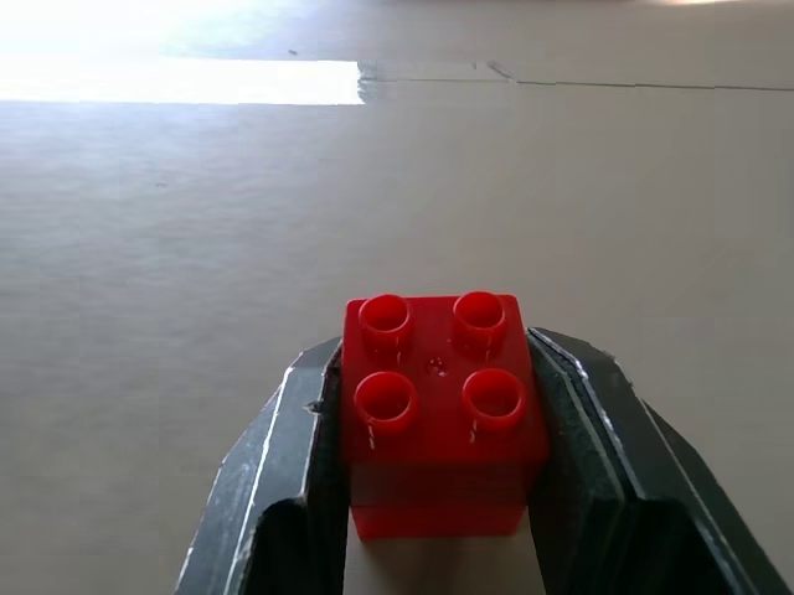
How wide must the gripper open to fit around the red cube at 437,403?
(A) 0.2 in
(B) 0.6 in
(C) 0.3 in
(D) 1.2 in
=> (D)
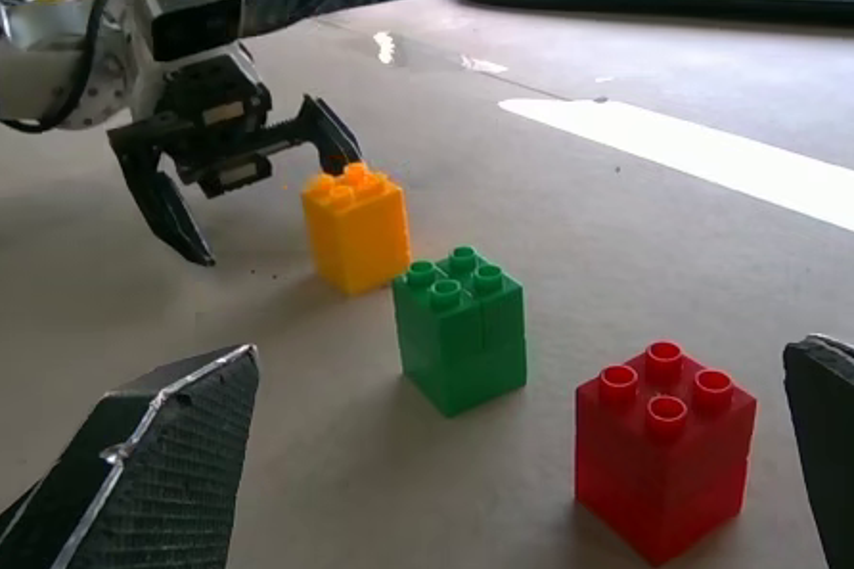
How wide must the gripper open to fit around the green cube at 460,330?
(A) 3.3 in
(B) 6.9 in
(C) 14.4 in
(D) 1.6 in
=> (D)
